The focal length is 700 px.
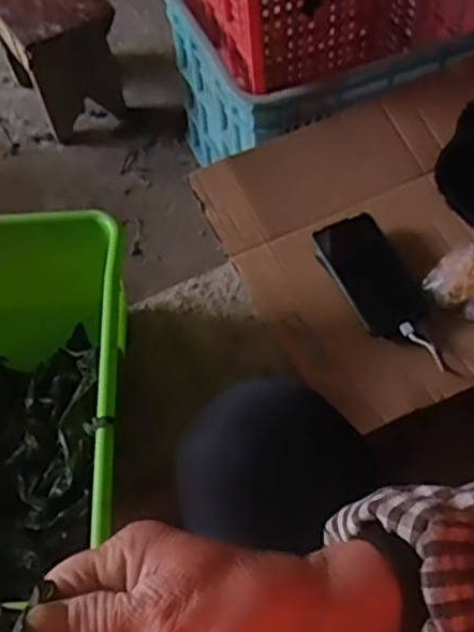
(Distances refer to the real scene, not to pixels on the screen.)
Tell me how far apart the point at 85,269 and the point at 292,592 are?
1.991 ft

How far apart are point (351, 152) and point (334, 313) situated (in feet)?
0.917

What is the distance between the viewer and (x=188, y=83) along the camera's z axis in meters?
1.240

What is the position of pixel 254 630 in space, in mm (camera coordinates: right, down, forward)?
(6, 115, 243)

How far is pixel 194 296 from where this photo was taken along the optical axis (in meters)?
0.876

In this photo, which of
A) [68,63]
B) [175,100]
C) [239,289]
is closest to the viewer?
[239,289]

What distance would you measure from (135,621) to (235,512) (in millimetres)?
233

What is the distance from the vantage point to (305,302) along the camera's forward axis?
835 millimetres

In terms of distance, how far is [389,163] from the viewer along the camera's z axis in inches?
37.99

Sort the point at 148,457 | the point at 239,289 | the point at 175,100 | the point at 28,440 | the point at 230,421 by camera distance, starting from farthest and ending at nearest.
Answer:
the point at 175,100 > the point at 239,289 > the point at 148,457 > the point at 28,440 > the point at 230,421

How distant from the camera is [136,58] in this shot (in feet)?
5.070

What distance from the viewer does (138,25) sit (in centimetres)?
161.9

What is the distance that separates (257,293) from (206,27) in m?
0.493

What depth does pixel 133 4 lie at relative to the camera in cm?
165.7

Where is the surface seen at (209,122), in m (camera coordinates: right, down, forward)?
(-0.042, -0.310, 1.223)

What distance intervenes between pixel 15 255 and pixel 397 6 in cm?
82.4

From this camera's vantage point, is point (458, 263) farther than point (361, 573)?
Yes

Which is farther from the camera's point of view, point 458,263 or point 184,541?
point 458,263

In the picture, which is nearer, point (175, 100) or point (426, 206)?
point (426, 206)

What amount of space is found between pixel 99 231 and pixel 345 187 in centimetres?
37.4

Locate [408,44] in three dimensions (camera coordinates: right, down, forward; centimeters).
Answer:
(29.7, -45.8, 127.5)

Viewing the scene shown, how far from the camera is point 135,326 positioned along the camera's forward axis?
0.841 metres

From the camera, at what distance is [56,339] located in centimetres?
86.0
